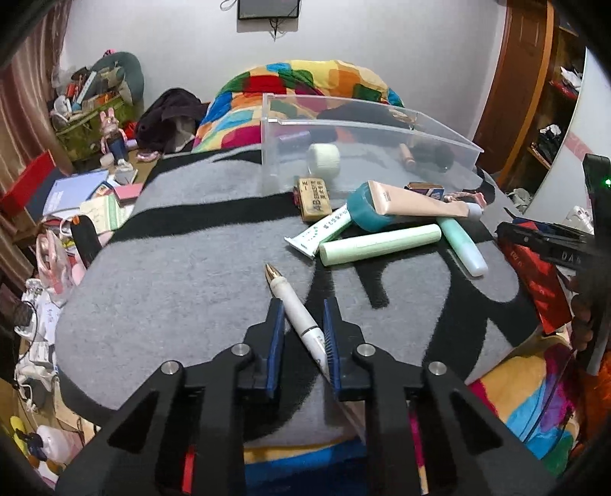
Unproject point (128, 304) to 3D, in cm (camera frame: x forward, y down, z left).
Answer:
(11.6, 3.8, 11.5)

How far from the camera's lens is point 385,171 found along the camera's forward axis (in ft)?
0.714

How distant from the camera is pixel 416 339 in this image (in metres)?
0.119

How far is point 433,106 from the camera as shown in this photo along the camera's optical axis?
164.7cm

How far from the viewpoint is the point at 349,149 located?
0.195 metres

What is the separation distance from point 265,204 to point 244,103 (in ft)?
2.087

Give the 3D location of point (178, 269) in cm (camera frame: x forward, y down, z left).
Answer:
(14.3, 1.6, 8.7)

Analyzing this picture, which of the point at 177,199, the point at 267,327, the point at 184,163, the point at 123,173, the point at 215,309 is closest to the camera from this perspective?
the point at 267,327

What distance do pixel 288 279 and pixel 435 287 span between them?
10.3 centimetres

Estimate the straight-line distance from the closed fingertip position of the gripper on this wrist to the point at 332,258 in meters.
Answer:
0.037

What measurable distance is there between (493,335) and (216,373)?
16.9 centimetres

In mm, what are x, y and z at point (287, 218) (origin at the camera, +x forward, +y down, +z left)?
(192, -23, 15)

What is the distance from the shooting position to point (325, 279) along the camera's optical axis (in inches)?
5.85

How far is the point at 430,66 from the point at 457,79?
0.344m

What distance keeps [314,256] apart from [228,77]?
175.2 cm

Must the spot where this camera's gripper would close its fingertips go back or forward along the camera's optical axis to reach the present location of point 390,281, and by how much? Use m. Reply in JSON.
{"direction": "forward", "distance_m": 0.019}

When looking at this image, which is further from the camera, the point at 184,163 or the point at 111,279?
the point at 184,163

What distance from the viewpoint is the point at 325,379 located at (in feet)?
0.334

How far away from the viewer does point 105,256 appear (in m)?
0.139

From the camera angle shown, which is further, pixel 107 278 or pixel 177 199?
pixel 177 199

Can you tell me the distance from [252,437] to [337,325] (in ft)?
0.237

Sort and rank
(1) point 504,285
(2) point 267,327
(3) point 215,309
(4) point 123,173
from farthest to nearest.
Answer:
(4) point 123,173 → (1) point 504,285 → (3) point 215,309 → (2) point 267,327

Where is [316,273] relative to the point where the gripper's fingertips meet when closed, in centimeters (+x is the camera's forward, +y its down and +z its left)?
(2.1, -1.7, -0.7)

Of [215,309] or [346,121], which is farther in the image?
[346,121]

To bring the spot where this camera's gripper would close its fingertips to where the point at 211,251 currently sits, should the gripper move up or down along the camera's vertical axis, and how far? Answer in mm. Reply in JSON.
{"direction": "up", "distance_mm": 31}

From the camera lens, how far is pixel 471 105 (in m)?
1.589

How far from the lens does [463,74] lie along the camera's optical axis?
132.6cm
